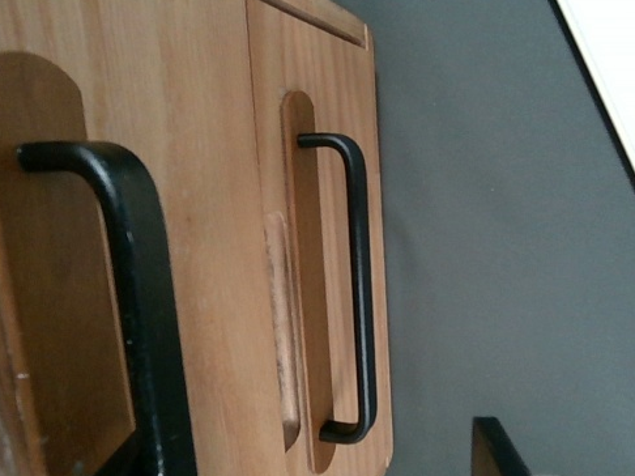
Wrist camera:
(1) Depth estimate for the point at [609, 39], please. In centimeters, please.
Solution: That's 29.8 cm.
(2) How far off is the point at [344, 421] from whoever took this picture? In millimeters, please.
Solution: 298 mm from the camera.
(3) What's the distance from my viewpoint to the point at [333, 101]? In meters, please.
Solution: 0.297 m, roughly.
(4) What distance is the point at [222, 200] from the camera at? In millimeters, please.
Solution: That's 200 mm.
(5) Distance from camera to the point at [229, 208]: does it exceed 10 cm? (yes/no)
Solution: yes
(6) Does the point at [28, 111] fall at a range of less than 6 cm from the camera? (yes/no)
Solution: no
